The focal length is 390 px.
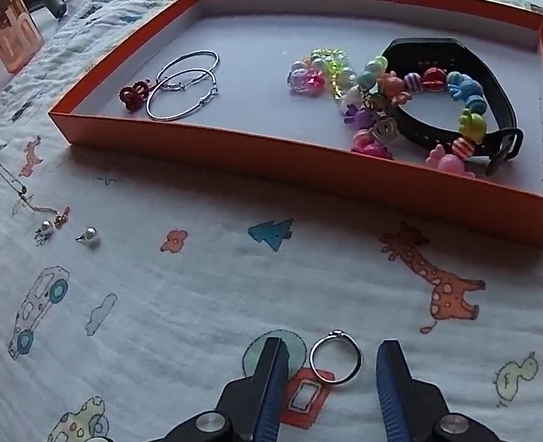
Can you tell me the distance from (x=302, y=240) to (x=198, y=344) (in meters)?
0.059

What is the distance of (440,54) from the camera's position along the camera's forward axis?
190 mm

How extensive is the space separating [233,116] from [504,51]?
0.626 feet

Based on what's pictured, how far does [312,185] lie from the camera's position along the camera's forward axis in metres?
0.168

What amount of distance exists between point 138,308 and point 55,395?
5.8 centimetres

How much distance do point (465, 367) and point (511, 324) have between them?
0.025m

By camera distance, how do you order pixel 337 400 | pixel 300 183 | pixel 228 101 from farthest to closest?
pixel 228 101 > pixel 300 183 > pixel 337 400

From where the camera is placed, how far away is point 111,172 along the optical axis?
0.707ft

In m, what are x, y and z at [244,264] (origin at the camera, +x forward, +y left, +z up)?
(0.157, 0.011, -0.018)

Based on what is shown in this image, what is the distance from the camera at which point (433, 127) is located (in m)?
0.159

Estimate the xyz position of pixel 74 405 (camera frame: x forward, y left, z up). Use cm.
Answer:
(13.3, 8.6, -7.4)

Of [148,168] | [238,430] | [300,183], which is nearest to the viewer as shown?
[238,430]

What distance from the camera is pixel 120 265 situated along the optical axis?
172 mm

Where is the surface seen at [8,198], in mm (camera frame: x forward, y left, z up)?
(235, 195, 20)

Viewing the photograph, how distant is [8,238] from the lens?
0.209 metres

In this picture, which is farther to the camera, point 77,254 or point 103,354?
point 77,254

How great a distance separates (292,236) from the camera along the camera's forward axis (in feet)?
0.526

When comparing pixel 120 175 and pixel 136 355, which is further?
pixel 120 175

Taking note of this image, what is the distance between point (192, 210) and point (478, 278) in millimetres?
129

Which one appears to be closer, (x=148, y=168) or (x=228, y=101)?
(x=148, y=168)

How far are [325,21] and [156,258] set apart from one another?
224mm

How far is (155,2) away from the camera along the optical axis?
401 millimetres

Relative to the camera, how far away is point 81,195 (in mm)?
211
